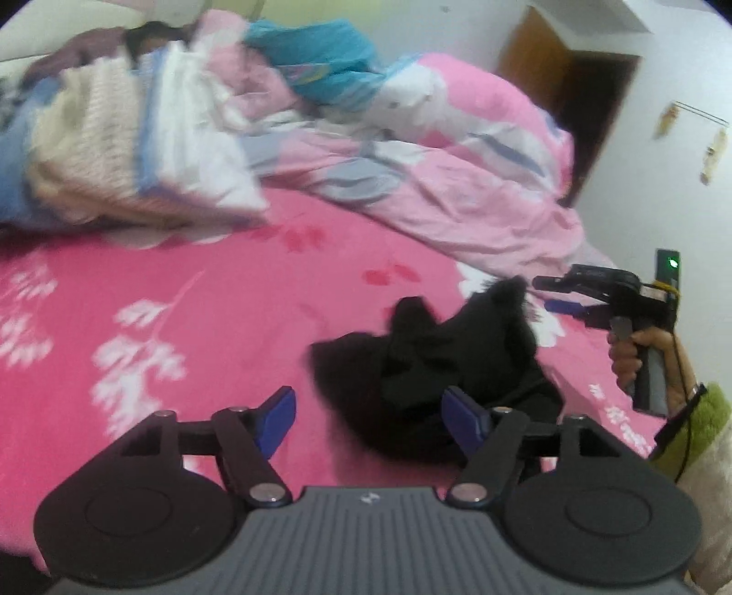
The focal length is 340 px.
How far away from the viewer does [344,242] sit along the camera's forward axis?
1.732 feet

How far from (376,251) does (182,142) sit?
1.109 ft

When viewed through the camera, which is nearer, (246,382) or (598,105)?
(246,382)

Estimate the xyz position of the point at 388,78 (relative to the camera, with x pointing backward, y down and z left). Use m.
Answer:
(-0.716, -0.586, -0.053)

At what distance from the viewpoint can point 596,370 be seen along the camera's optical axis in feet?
1.702

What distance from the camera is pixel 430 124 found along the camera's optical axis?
0.789 meters

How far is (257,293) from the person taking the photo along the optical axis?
0.348 meters

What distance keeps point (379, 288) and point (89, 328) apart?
1.139ft

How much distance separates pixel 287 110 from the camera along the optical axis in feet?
2.438

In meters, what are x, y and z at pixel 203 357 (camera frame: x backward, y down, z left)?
(-0.252, 0.037, 0.132)

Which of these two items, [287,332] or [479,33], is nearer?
[287,332]

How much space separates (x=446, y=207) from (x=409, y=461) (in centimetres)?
58.8

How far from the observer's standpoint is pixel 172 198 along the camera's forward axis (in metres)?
0.318

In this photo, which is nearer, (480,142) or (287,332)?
(287,332)

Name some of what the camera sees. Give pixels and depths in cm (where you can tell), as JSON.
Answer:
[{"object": "pink duvet", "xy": [458, 170], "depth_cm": 74.2}, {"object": "black garment", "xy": [439, 362]}, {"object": "pink flowered bed", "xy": [206, 298], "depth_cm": 30.9}]

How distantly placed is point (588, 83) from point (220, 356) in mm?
3060

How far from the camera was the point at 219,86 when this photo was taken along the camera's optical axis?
357 mm

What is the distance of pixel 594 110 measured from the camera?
1.793 metres
